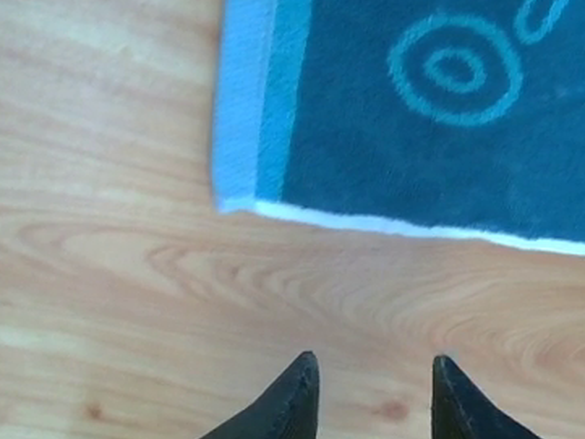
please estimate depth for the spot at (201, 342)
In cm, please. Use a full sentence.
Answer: From where the picture was taken, the spot at (201, 342) is about 25.9cm away.
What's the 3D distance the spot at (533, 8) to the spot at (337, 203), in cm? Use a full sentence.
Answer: The Euclidean distance from the spot at (533, 8) to the spot at (337, 203) measures 9.3cm.
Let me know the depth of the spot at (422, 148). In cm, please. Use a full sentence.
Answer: The camera is separated from the spot at (422, 148) by 22.4cm.
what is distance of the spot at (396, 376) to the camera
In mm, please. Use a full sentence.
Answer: The distance from the camera to the spot at (396, 376) is 279mm.
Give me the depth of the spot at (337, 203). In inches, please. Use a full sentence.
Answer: In this image, the depth of the spot at (337, 203) is roughly 9.1in.
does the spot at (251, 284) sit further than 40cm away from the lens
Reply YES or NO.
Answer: NO
